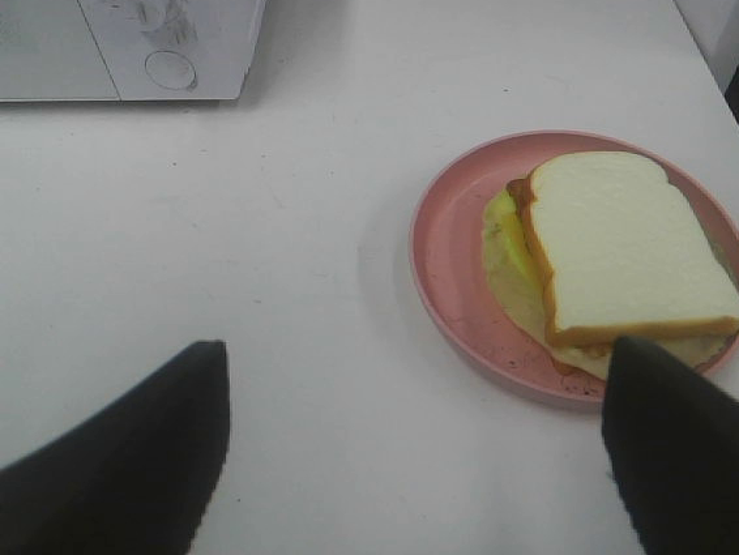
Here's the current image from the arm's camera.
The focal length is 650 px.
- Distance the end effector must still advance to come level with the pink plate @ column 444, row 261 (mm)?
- 287 mm in the pointing direction.
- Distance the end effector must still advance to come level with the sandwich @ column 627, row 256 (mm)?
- 238 mm in the pointing direction.
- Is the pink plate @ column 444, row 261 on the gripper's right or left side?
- I'd say right.
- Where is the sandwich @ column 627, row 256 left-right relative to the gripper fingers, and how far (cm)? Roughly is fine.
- My estimate is 12 cm to the right.
